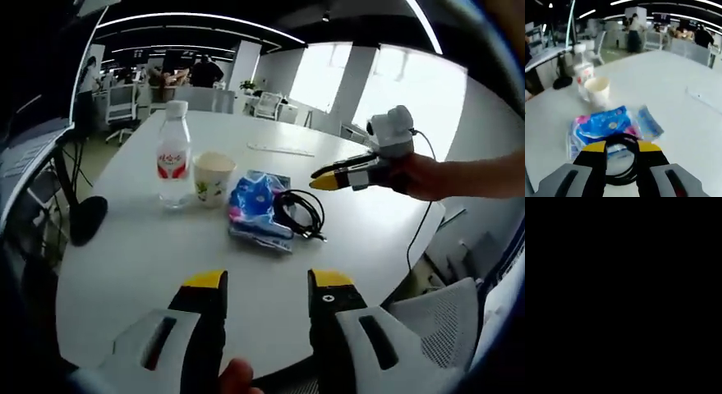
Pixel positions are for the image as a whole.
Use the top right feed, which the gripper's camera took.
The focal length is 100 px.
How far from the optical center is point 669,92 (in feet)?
1.11

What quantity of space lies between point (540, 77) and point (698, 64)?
2098 millimetres

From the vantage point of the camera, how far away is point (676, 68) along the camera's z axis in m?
0.52

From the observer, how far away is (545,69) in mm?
1209

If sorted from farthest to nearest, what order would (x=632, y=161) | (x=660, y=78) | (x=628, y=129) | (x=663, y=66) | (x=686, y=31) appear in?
(x=686, y=31) > (x=663, y=66) > (x=660, y=78) > (x=628, y=129) > (x=632, y=161)

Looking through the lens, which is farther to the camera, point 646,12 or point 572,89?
point 646,12

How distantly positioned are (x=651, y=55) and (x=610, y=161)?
74.4 centimetres

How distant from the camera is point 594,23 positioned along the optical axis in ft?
10.69

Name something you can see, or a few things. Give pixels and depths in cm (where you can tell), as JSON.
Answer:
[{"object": "white strip", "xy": [711, 107]}, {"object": "cable", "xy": [620, 162]}, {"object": "tissue pack", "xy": [601, 125], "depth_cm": 21.9}]

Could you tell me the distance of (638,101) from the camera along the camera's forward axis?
30.8 cm

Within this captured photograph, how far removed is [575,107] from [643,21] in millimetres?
3754

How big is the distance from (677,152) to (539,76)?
1892 millimetres

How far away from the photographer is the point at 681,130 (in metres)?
0.22

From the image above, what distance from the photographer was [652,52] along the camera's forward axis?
30.61 inches

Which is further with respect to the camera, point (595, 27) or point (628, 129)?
point (595, 27)

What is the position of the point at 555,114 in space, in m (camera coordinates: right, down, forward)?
(-0.213, 0.051, 0.263)

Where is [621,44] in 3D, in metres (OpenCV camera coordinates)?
(-0.032, -2.151, 3.568)

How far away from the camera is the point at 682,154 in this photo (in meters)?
0.17
